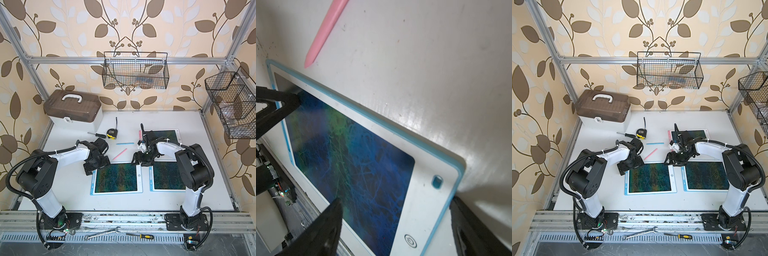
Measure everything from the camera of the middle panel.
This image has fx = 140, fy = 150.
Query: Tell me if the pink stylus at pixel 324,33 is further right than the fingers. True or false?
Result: False.
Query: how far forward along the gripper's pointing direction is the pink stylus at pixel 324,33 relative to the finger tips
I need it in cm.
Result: 6.9
